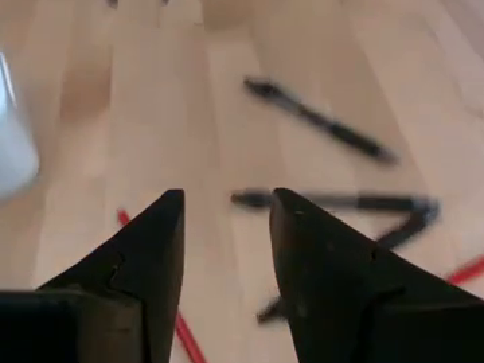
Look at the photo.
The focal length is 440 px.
Q1. how far left-right is the black pen at column 265, row 89 relative to the hand
Measure in inches.
A1. right: 2.3 in

Q2. What two moves in the plane normal to the approach direction would put the TCP in line with the red pencil at column 192, row 350 (inches)?
A2. left: 0.3 in; down: 6.1 in

Q3. Would the gripper still be short of the black pen at column 265, row 89 after advancing 20 in in the direction it points? (yes/no)
A3. no

Q4. Looking down the gripper's axis, how far ahead of the tips is the red pencil at column 192, row 350 (inches)?
A4. 4.1 in

